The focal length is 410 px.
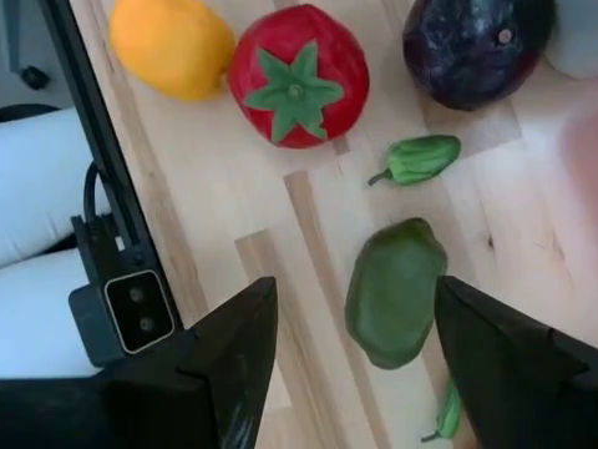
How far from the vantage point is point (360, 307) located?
0.646ft

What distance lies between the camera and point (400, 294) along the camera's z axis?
0.190 m

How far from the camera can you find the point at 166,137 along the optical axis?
0.263 metres

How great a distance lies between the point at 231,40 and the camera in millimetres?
221

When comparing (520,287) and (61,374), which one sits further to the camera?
(61,374)

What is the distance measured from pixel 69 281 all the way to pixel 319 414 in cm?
38.9

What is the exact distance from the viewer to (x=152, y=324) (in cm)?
24.2

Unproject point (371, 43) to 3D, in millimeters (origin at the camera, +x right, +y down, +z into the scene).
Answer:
(41, -102, 226)

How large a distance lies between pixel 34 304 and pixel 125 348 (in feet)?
1.161

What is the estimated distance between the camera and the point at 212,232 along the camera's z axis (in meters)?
0.260

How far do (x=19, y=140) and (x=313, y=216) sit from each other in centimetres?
42.6

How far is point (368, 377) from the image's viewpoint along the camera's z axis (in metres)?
0.241

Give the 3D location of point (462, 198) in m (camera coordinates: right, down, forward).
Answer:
(0.091, -0.014, 0.220)

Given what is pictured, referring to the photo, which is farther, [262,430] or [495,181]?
[262,430]

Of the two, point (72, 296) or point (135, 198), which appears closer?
point (72, 296)

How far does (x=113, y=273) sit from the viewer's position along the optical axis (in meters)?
0.241

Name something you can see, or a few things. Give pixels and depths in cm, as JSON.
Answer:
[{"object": "large green fruit", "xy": [395, 293], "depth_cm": 19.1}, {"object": "orange fruit", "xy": [171, 44], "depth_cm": 20.5}]

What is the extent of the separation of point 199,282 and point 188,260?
1.6 centimetres
